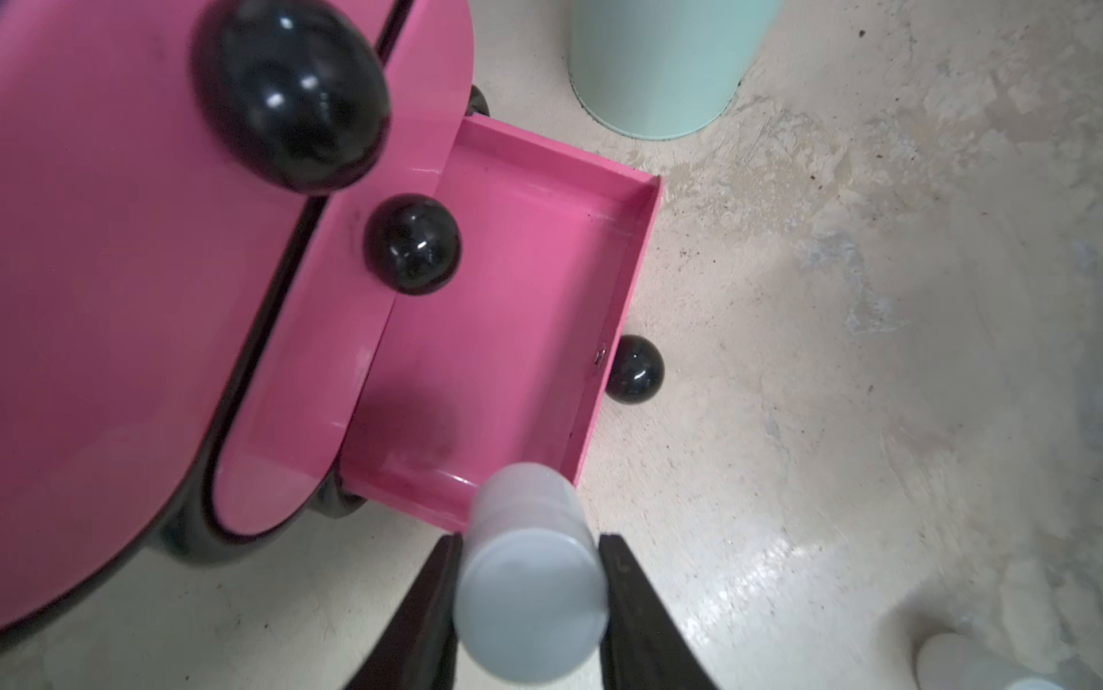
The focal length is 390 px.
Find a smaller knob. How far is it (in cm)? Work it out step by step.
Position in the image: (411, 242)
Edge pixels: (365, 244), (461, 244)
Size in the image = 461 − 365 = 96 px
Physical size ≈ 2.8 cm
Depth = focal length × physical size / size in the image = 390 × 2.8 / 96 = 11.4 cm
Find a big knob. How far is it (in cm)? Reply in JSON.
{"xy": [285, 65], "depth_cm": 5.9}
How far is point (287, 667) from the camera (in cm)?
18.4
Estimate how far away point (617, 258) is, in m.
0.204
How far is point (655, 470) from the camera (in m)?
0.192
